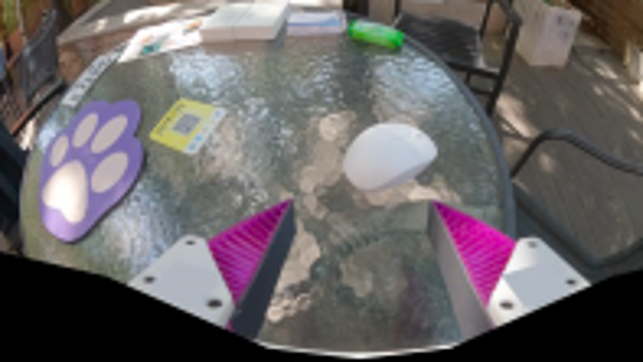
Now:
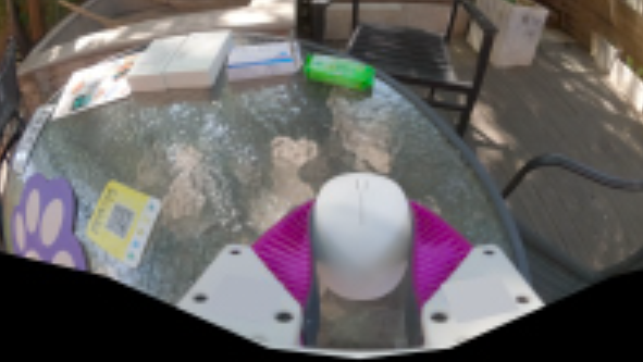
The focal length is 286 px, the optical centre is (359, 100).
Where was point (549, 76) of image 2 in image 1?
[581, 79]
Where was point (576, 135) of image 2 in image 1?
[601, 137]
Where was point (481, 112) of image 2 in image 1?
[511, 105]
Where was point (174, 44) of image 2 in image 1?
[241, 8]
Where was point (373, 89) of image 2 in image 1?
[402, 50]
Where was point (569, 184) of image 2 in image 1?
[589, 183]
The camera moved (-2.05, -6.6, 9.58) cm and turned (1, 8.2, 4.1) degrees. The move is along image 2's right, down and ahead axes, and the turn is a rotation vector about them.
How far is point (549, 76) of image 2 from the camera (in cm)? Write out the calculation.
Same point in image 1: (581, 79)
Lens distortion: too large to triangulate
Depth by eye ≈ 203.2 cm
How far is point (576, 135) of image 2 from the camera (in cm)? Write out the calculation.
Same point in image 1: (601, 137)
Lens distortion: too large to triangulate
Depth by eye ≈ 145.5 cm
